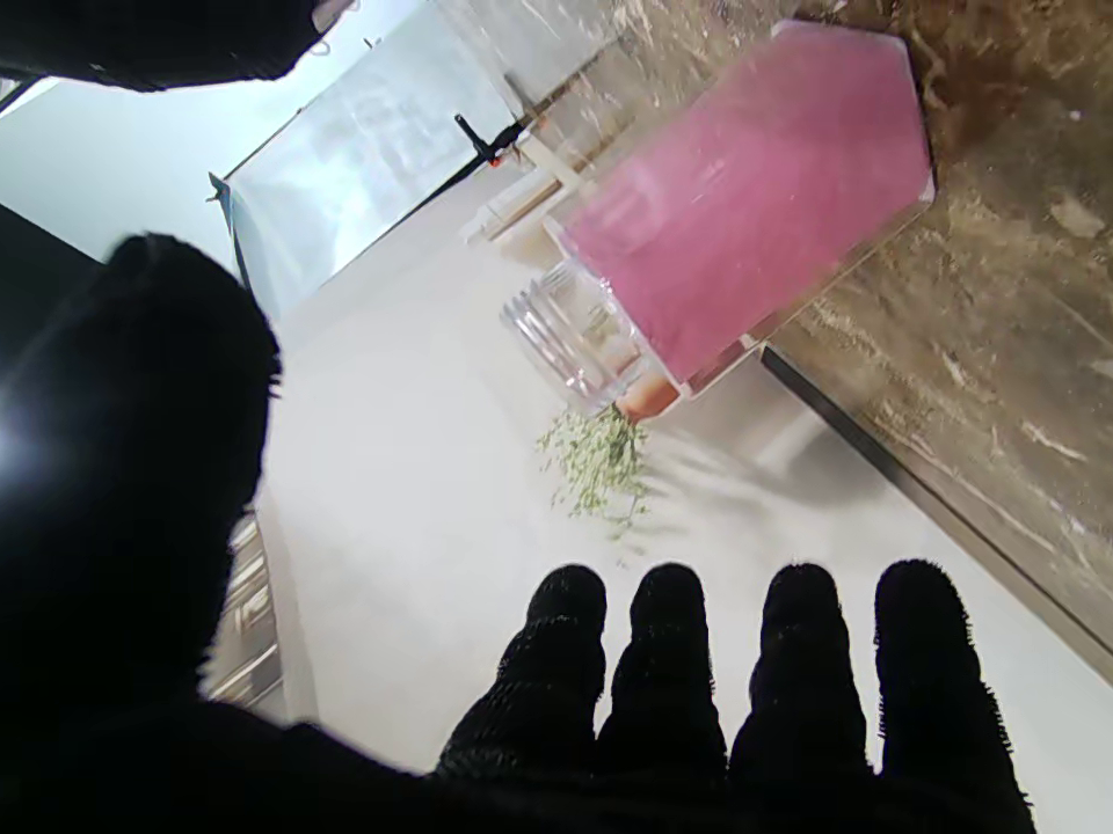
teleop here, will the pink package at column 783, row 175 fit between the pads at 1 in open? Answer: no
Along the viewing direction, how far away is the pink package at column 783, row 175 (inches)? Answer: 7.0 in, roughly.
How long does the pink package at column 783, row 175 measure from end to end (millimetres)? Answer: close to 102 mm
